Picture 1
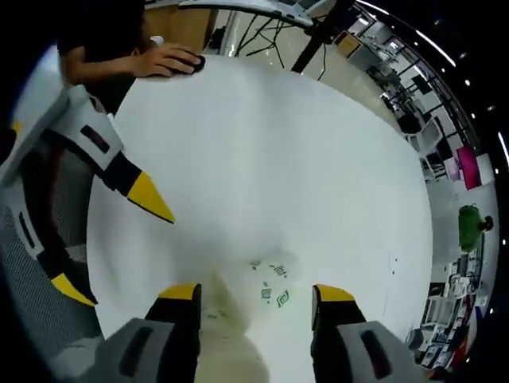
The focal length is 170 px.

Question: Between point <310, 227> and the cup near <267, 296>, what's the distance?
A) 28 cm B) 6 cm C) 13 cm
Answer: C

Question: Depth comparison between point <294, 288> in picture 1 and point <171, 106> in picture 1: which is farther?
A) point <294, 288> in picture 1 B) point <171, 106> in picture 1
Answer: B

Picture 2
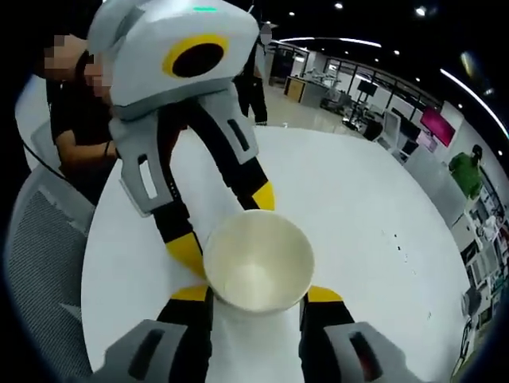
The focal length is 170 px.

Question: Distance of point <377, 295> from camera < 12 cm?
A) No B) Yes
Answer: A

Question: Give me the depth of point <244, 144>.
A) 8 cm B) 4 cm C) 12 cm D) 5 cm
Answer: C

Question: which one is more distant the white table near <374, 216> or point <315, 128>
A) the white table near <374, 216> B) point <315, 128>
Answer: B

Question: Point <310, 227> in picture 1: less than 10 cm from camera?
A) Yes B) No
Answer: B

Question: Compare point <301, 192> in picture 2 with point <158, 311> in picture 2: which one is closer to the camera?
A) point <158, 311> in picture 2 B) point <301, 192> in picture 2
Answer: A

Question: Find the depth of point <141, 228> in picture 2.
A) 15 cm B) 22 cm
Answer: B

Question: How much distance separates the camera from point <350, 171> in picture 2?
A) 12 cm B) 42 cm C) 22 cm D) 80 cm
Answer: B

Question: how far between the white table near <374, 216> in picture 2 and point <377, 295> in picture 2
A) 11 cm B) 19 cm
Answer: B

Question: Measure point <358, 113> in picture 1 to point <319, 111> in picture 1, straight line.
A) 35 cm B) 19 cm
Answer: B

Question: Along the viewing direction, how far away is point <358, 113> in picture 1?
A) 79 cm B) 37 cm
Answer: B

